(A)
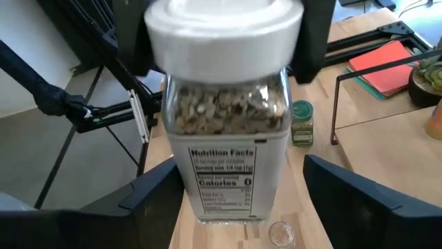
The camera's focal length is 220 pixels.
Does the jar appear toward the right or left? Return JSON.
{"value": "right"}

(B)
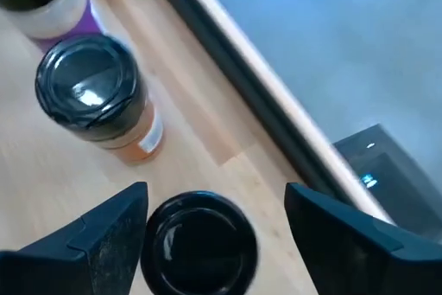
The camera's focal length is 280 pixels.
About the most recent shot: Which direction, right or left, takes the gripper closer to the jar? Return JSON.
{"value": "left"}

